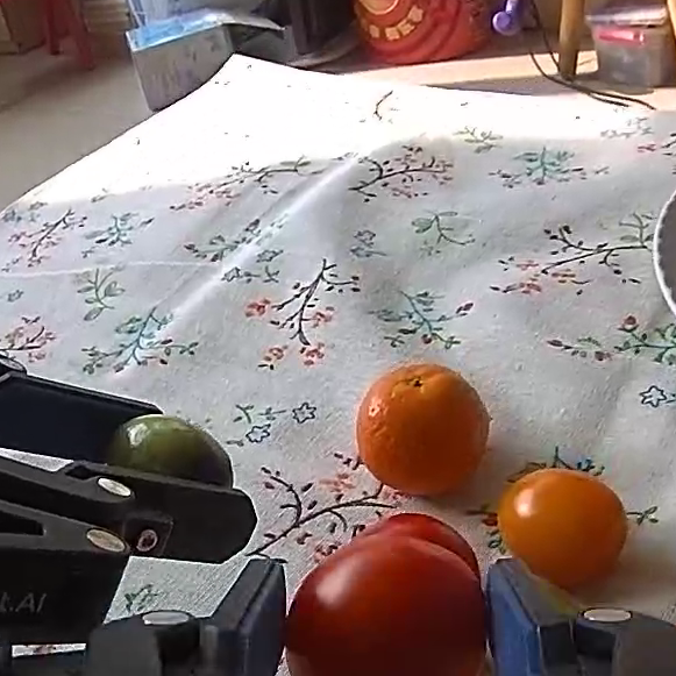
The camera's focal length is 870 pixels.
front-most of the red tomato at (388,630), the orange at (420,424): red tomato
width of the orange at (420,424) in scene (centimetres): 4.1
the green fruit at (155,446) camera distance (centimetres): 19.3
